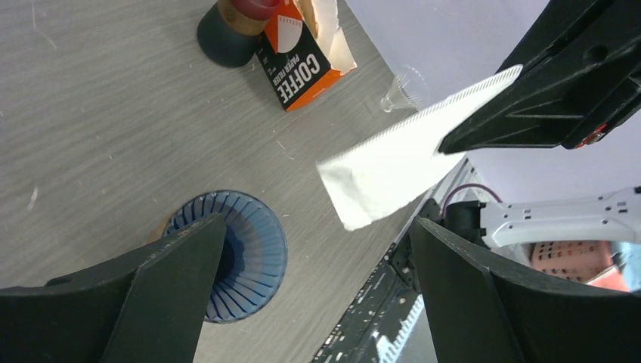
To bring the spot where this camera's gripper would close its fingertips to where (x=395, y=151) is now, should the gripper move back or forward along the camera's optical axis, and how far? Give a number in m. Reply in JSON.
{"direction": "forward", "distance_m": 0.025}

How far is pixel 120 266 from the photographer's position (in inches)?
3.31

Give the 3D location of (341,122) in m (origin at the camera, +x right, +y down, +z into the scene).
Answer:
(0.040, -0.115, 0.619)

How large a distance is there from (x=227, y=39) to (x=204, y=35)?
0.042m

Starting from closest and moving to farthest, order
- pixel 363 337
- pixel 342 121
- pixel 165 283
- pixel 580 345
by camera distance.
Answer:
pixel 580 345, pixel 165 283, pixel 363 337, pixel 342 121

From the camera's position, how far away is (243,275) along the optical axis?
277 millimetres

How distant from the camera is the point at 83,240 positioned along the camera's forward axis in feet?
1.147

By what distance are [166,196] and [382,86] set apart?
51.1 cm

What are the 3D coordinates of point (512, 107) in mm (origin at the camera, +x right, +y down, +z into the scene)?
(102, -40, 173)

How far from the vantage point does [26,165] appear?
33.9 centimetres

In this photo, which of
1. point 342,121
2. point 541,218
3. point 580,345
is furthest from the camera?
point 342,121

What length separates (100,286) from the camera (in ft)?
0.218

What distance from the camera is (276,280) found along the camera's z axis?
0.257 meters

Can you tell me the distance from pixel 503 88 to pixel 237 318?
0.222 m

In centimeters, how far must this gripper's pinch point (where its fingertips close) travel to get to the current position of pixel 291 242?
35.2

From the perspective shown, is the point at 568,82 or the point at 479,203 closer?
the point at 568,82

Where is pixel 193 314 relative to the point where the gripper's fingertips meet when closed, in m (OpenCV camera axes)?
(-0.042, 0.028, -0.035)

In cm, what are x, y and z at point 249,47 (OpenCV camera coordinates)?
(-10.6, -20.4, 48.6)

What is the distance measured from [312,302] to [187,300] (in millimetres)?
403

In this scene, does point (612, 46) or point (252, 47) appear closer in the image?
point (612, 46)

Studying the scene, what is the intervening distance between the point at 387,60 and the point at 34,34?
2.066ft

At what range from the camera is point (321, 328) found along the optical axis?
0.483 m

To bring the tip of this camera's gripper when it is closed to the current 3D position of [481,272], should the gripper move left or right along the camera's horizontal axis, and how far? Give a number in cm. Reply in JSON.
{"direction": "right", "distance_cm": 4.4}

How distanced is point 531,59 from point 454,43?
0.599 metres

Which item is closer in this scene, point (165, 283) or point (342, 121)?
point (165, 283)

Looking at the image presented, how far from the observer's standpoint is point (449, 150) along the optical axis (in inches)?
7.39

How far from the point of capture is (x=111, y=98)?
402mm
